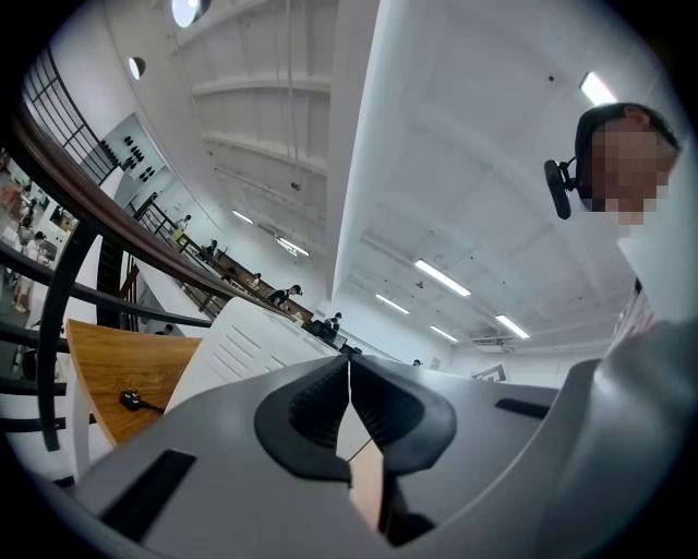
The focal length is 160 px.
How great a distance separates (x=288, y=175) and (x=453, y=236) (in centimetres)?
390.4

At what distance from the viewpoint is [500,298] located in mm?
3391

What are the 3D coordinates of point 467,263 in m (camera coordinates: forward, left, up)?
(3.218, -2.659, 0.302)

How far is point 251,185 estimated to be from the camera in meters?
4.21

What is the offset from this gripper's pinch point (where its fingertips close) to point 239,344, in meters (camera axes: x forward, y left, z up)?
(0.070, 0.147, -0.033)

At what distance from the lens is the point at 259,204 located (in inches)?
205.10

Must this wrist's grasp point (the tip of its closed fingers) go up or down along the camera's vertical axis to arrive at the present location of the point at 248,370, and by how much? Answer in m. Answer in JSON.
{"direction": "down", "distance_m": 0.065}

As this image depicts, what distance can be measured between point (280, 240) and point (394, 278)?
4.06m

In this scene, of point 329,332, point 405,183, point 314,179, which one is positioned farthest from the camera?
point 314,179

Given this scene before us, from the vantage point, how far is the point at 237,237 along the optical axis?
5.57m

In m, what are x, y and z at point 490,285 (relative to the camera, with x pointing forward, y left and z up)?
(3.289, -3.453, -0.203)

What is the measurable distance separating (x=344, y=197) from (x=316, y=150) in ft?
7.29

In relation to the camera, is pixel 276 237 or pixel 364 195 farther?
pixel 276 237

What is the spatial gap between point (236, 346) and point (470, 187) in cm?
309.7

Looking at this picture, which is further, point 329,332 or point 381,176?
point 381,176

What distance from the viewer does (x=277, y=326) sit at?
203mm

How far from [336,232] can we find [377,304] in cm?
417.7

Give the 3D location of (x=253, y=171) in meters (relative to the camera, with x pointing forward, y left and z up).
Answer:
(3.820, 2.676, 2.977)

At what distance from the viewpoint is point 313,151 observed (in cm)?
277.0

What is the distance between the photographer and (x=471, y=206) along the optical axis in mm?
2239

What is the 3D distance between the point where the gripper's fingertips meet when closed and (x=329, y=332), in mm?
1824

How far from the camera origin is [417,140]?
1874 millimetres

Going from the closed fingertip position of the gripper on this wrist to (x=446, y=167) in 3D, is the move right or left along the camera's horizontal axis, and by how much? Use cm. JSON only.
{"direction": "right", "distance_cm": 146.1}

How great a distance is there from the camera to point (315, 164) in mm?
2890

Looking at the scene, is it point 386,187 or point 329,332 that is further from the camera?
point 386,187

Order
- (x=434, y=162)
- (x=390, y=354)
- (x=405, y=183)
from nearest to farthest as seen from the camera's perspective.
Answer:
(x=434, y=162), (x=405, y=183), (x=390, y=354)

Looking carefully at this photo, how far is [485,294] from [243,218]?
27.869 ft
